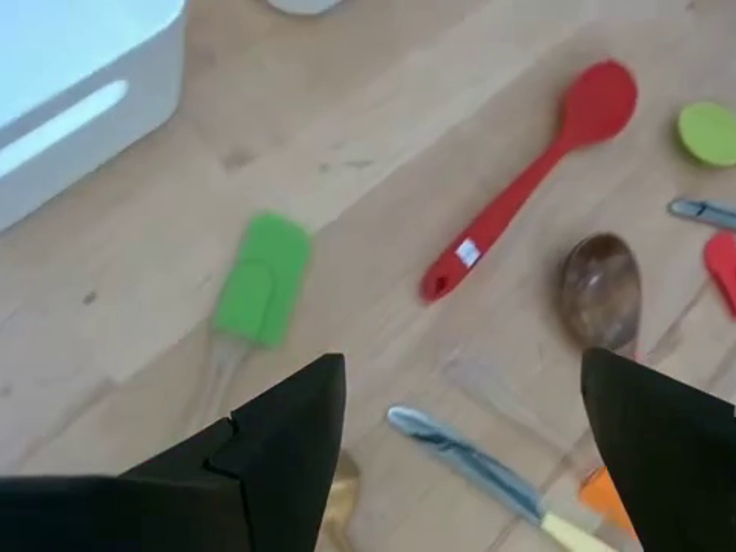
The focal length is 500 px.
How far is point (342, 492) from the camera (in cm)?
24.0
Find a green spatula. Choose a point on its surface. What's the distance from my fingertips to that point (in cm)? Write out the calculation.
Where the fingertips would meet: pixel (461, 367), depth ≈ 11.0 cm
Green spatula: pixel (261, 276), depth ≈ 23.8 cm
Forward = object depth - fingertip depth = 23.8 - 11.0 = 12.8 cm
Right of the fingertips ≈ -8.4 cm
Down from the fingertips ≈ -2.1 cm
Total distance = sqrt(forward^2 + right^2 + down^2) = sqrt(12.8^2 + (-8.4)^2 + (-2.1)^2) = 15.5 cm
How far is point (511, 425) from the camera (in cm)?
27.9
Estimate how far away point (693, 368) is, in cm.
32.8
